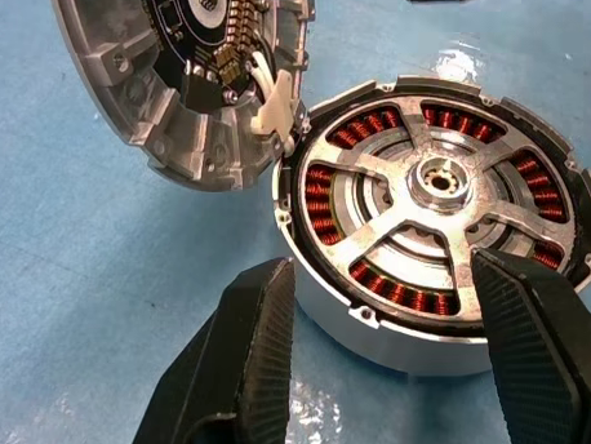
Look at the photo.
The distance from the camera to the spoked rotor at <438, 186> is 147 millimetres.
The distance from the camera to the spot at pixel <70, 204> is 174 millimetres.
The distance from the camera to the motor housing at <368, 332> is 123 millimetres.
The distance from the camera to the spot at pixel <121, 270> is 162 millimetres.
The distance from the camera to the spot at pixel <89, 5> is 83 millimetres.
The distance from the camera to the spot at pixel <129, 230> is 170 millimetres.
